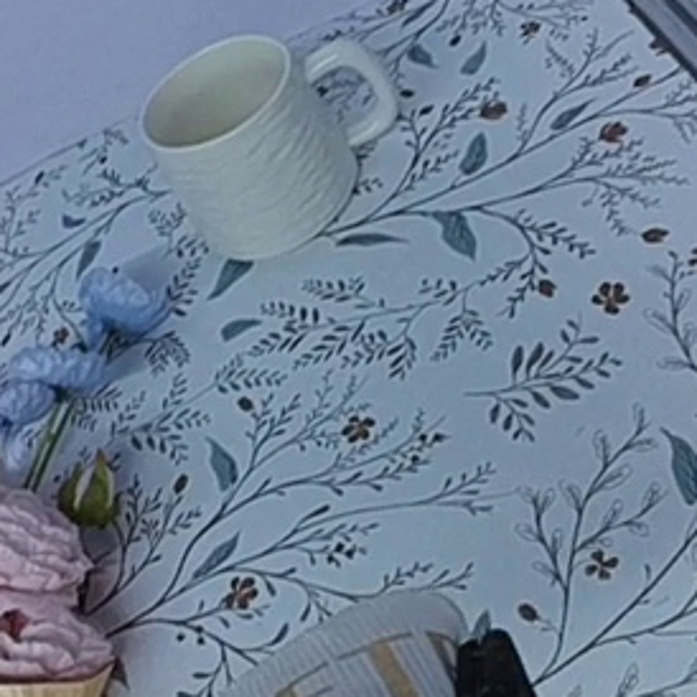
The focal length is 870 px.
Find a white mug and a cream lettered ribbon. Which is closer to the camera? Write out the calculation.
White mug: pixel (255, 156), depth ≈ 41.7 cm
Cream lettered ribbon: pixel (370, 672), depth ≈ 8.0 cm
Compare the depths: 8.0 < 41.7
Closer to the camera: cream lettered ribbon
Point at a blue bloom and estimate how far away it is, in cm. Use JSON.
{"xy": [120, 303], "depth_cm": 42.7}
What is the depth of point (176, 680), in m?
0.32
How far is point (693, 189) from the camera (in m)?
0.41
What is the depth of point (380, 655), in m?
0.08
